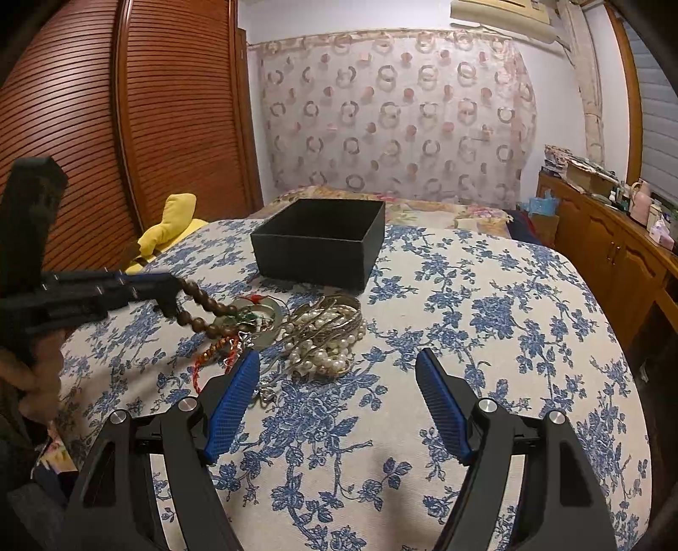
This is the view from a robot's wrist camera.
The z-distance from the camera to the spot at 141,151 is 65.0 centimetres.
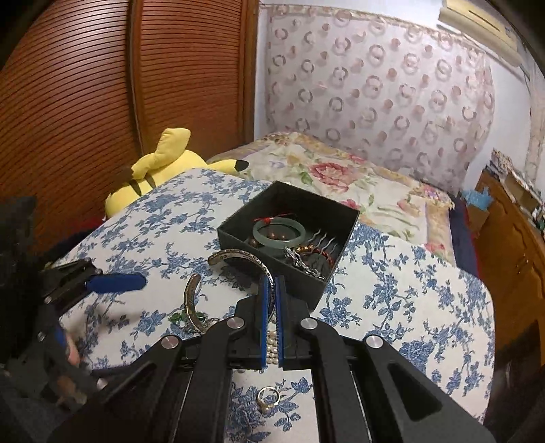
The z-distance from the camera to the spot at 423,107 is 125.0 centimetres.
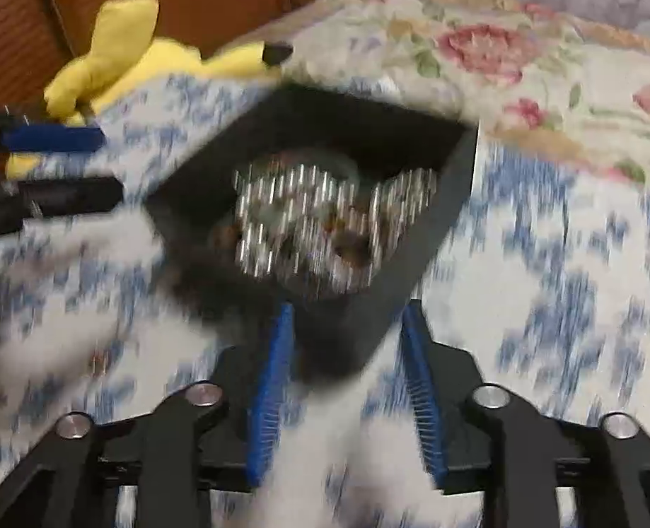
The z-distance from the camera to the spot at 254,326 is 21.9 centimetres.
